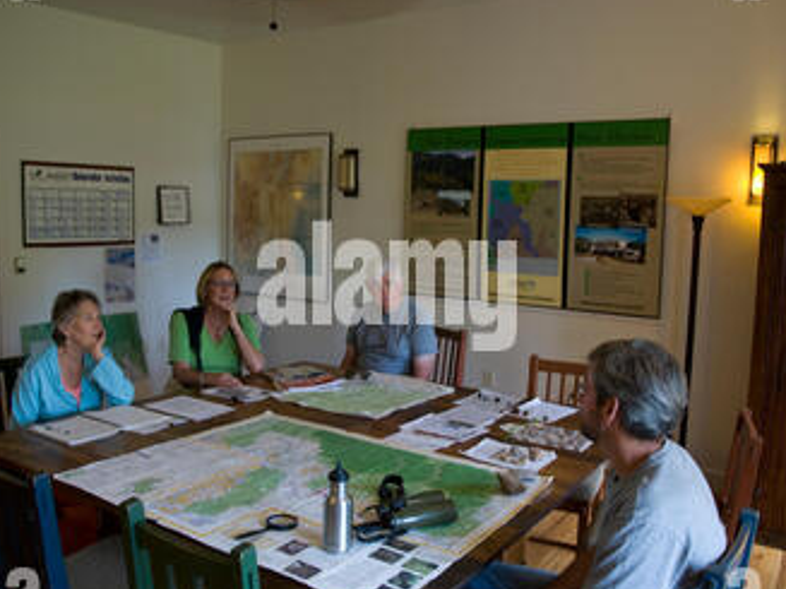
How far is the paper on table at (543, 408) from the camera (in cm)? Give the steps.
Edge pixels: (517, 410), (577, 409)
Real size ≈ 22.1 cm
Apparent size = sqrt((577 - 517)^2 + (410 - 409)^2) = 60 px
Focal length ≈ 730 px
Depth = focal length * real size / apparent size = 730 * 22.1 / 60 = 268.9 cm
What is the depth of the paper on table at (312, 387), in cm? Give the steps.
Edge pixels: (278, 392), (345, 383)
Real size ≈ 27.1 cm
Apparent size = sqrt((345 - 278)^2 + (392 - 383)^2) = 68 px
Depth = focal length * real size / apparent size = 730 * 27.1 / 68 = 290.9 cm
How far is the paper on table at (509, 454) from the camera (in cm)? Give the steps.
Edge pixels: (467, 447), (549, 464)
Real size ≈ 24.6 cm
Apparent size = sqrt((549 - 467)^2 + (464 - 447)^2) = 84 px
Depth = focal length * real size / apparent size = 730 * 24.6 / 84 = 213.8 cm
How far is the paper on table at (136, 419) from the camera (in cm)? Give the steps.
Edge pixels: (87, 412), (171, 425)
Real size ≈ 28.1 cm
Apparent size = sqrt((171 - 87)^2 + (425 - 412)^2) = 85 px
Depth = focal length * real size / apparent size = 730 * 28.1 / 85 = 241.3 cm
